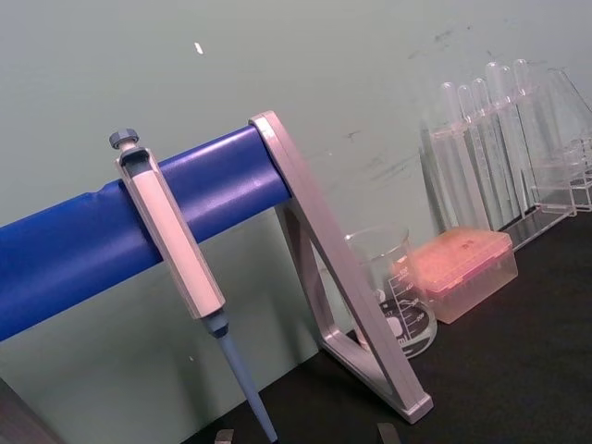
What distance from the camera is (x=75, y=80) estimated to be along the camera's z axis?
1.313ft

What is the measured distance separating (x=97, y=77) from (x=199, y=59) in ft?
0.384

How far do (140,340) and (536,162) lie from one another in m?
0.682

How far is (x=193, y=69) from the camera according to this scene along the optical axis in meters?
0.443

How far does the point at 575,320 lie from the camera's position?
0.394 meters

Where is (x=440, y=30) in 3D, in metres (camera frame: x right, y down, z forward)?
(0.226, -0.294, 0.570)

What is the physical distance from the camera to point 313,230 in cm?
30.6

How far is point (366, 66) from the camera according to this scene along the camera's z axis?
1.728 feet

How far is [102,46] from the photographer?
1.336 feet

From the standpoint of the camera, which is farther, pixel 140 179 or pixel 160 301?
pixel 160 301

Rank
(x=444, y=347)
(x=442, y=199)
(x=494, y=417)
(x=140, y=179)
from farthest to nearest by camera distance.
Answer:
(x=442, y=199) > (x=444, y=347) > (x=494, y=417) > (x=140, y=179)

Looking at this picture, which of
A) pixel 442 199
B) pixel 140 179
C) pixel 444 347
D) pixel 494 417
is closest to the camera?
pixel 140 179

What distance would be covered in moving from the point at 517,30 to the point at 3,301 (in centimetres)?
79.4

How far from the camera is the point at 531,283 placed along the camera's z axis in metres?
0.472

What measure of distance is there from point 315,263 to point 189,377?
21.9 cm

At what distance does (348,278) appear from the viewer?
0.314 m

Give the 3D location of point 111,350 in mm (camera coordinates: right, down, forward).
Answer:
(-217, 156, 422)

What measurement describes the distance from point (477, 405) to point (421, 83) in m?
0.445

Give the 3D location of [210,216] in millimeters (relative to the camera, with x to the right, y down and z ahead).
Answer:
(-66, 0, 275)

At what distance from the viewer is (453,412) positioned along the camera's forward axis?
13.66 inches

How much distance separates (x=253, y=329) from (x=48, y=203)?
28.6cm

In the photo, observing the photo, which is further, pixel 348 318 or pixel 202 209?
pixel 348 318
